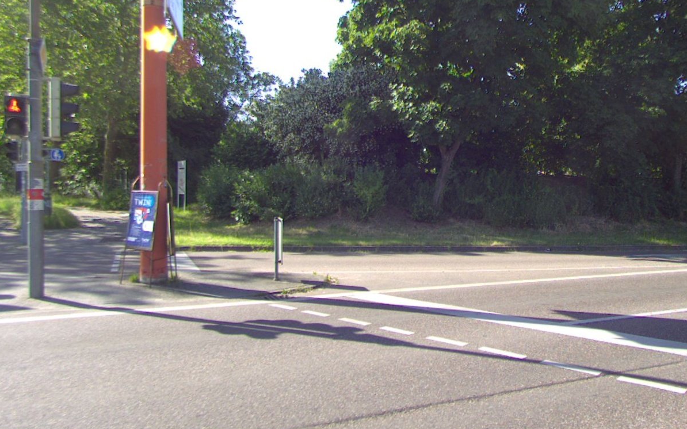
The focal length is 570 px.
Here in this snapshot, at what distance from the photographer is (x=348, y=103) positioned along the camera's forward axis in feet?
60.5

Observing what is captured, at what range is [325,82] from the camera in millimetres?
20804

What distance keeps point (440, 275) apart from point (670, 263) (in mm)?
5289

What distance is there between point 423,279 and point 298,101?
46.0 feet

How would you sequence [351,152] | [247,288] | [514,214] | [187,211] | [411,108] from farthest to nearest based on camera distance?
[187,211], [351,152], [514,214], [411,108], [247,288]

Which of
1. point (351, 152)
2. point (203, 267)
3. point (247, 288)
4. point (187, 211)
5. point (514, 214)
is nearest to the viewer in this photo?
point (247, 288)

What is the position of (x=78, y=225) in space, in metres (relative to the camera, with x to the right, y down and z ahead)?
(-9.69, 0.36, 21.83)

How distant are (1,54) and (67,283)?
20343 mm

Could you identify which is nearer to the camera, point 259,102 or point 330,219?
point 330,219

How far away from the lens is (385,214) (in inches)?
742

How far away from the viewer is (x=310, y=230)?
59.6 ft

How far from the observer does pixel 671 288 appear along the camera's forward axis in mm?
8773

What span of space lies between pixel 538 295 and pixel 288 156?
49.0ft

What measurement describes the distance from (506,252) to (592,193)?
8167 mm

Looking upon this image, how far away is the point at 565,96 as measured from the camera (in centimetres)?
1879

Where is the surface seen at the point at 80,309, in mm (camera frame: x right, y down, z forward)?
(-3440, 1193, 7847)

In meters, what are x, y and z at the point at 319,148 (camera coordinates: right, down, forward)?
(-0.92, -2.51, 22.69)

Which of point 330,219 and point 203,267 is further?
point 330,219

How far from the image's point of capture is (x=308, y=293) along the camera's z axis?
28.7ft

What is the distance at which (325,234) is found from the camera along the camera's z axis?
1767cm

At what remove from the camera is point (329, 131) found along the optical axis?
19.4 m

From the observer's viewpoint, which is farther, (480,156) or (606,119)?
(480,156)

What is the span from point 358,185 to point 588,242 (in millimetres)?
7347
